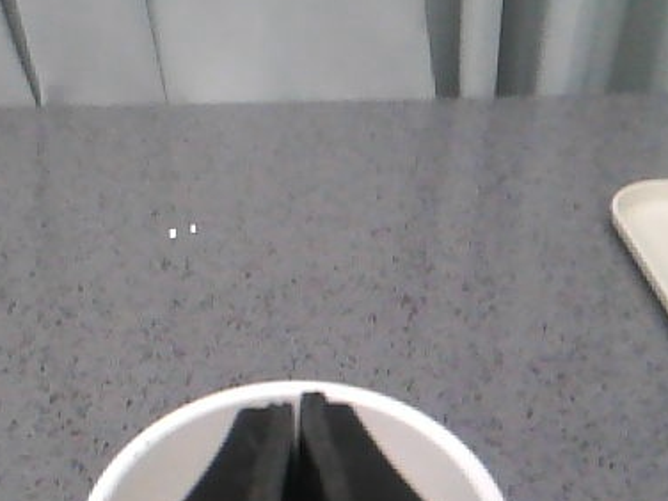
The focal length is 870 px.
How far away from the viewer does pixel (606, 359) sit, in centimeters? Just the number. 37.2
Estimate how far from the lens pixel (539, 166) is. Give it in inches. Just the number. 20.7
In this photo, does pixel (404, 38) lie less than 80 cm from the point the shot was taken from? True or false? True
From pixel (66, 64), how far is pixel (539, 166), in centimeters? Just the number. 31.8
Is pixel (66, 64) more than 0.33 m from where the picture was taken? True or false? True
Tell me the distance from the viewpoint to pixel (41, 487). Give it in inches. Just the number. 12.2
